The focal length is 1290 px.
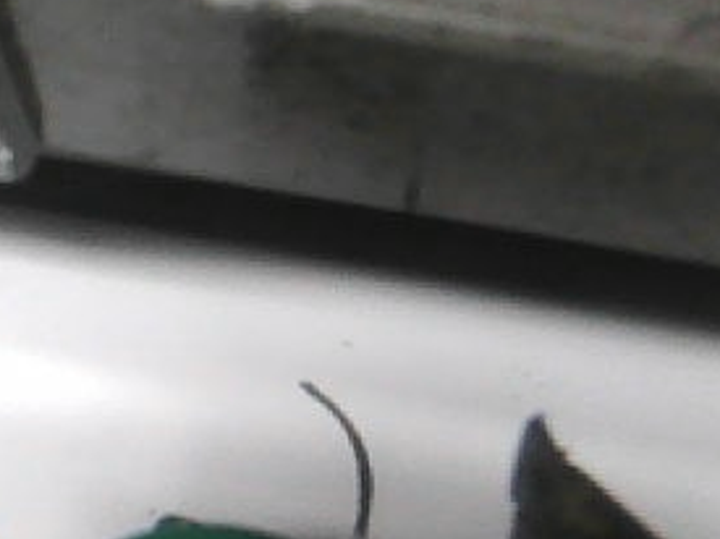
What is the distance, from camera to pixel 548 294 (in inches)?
7.60

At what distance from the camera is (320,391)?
18.5 centimetres

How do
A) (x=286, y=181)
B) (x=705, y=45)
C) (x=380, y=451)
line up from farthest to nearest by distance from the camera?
(x=380, y=451) > (x=286, y=181) > (x=705, y=45)

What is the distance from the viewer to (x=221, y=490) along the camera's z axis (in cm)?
17.9

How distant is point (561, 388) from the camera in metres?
0.190

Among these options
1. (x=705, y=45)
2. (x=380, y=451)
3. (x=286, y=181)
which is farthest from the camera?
(x=380, y=451)

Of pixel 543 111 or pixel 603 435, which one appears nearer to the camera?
pixel 543 111

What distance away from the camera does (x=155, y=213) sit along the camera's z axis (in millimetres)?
188

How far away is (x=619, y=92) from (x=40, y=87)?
0.051m

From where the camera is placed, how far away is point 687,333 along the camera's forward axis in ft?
0.637

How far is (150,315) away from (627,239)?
0.076 m

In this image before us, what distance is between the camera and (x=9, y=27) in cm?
10.4

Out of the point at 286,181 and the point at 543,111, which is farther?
the point at 286,181

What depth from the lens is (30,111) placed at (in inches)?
4.79

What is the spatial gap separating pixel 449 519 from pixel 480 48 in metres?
0.099

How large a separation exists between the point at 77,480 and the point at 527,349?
6.7 centimetres

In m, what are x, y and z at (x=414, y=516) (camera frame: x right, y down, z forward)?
(0.007, 0.034, 0.182)

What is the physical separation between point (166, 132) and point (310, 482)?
0.243 feet

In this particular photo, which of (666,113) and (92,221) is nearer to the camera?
(666,113)

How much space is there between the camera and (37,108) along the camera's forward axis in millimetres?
121

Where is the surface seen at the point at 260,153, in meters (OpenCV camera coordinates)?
(-0.010, -0.011, 0.125)

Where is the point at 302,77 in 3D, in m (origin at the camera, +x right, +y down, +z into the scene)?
(-0.005, -0.016, 0.106)

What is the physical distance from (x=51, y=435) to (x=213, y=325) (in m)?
0.028
